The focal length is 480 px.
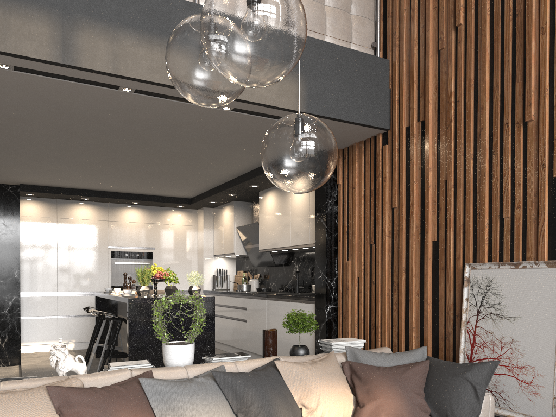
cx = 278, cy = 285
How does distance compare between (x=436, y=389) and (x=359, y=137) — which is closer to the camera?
(x=436, y=389)

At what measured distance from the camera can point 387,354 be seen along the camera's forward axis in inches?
132

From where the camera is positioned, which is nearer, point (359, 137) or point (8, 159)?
point (359, 137)

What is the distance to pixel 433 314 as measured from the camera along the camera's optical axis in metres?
3.75

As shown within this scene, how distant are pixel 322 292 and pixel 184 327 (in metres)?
1.46

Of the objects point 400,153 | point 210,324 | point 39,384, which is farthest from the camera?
point 210,324

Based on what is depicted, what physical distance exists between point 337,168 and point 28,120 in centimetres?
280

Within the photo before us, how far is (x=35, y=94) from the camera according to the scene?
3365 millimetres

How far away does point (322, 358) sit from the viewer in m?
3.25

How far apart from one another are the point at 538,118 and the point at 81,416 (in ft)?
10.3

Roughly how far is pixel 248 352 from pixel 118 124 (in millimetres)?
3507

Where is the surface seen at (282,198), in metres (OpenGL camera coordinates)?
(0.06, 1.10, -5.98)

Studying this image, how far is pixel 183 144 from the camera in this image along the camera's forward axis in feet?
15.1

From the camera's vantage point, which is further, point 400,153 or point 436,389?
point 400,153

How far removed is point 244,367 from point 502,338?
1700mm

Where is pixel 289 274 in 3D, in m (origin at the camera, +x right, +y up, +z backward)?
(0.16, 0.16, -6.66)

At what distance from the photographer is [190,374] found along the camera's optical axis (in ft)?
9.34

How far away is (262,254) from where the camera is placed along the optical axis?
22.8ft

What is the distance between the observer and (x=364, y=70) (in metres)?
4.00

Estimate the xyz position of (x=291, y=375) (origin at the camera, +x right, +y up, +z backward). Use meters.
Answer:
(0.08, -0.55, -2.92)

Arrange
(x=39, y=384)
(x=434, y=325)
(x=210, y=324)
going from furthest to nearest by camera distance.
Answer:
(x=210, y=324), (x=434, y=325), (x=39, y=384)

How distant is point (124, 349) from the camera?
629 centimetres

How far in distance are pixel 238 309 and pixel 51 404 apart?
177 inches
